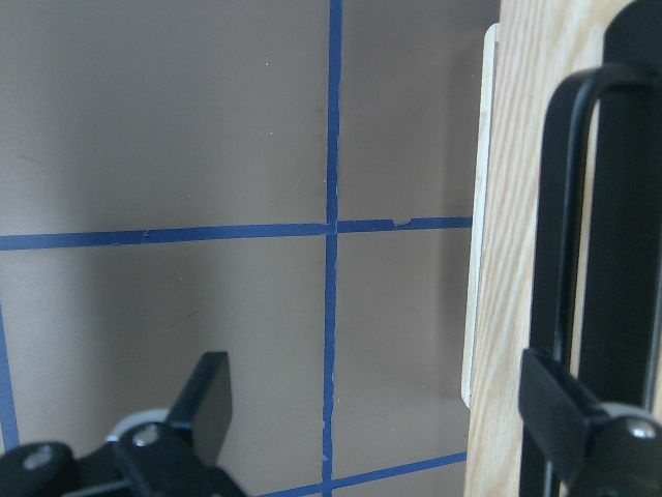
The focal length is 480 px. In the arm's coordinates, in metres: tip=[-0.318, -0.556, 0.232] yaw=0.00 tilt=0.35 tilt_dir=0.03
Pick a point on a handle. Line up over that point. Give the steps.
Handle: at (564, 207)
Going straight down, the gripper lands at: (260, 244)
Gap right in the picture ≈ 0.046 m
Gap up in the picture ≈ 0.053 m
Picture right, in the arm's axes = (cos(yaw), sin(yaw)) = (cos(0.00), sin(0.00)) = (1.000, 0.000)
Picture up, in the arm's axes = (-sin(yaw), cos(yaw)) = (0.000, 1.000)
Move = gap right × picture right + gap up × picture up = 0.046 × (1.000, 0.000) + 0.053 × (0.000, 1.000) = (0.046, 0.053) m
Goal = tip + move = (-0.318, -0.556) + (0.046, 0.053) = (-0.272, -0.503) m
Length of the move = √(0.046² + 0.053²) = 0.070 m
Lined up already (within 0.02 m)? 0.070 ≥ 0.02, so no
